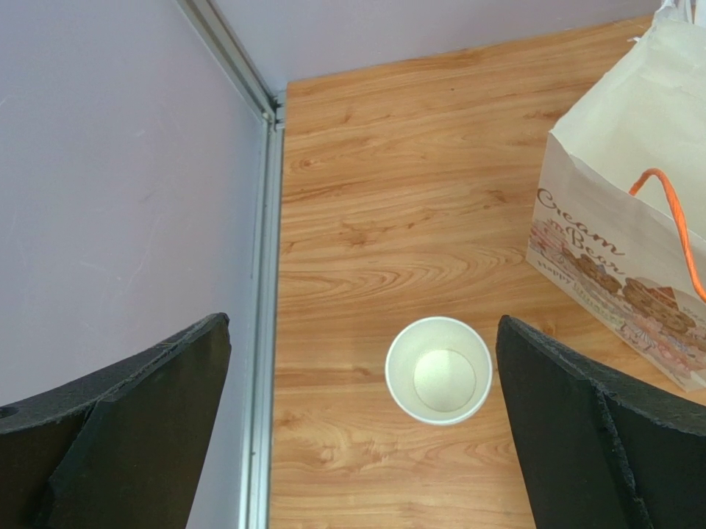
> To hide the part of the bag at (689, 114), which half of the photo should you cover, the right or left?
right
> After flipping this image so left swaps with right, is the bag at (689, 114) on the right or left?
left
